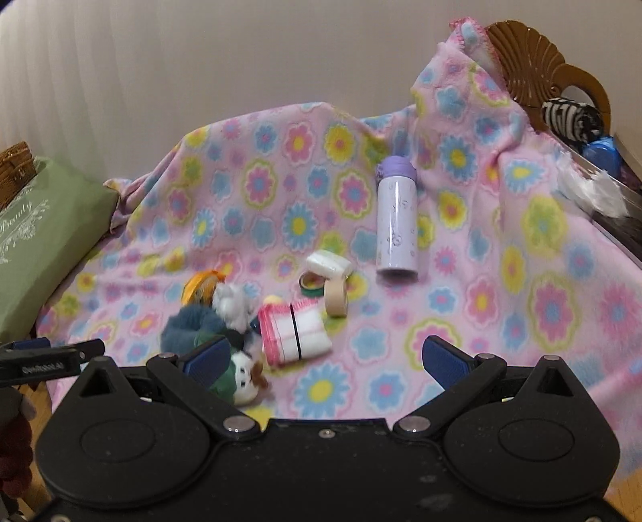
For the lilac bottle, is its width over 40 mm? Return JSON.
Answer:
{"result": true}
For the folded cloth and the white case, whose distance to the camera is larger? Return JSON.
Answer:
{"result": "white case"}
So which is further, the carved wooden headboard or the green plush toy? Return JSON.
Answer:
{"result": "carved wooden headboard"}
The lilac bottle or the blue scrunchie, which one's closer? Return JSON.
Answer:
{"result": "blue scrunchie"}
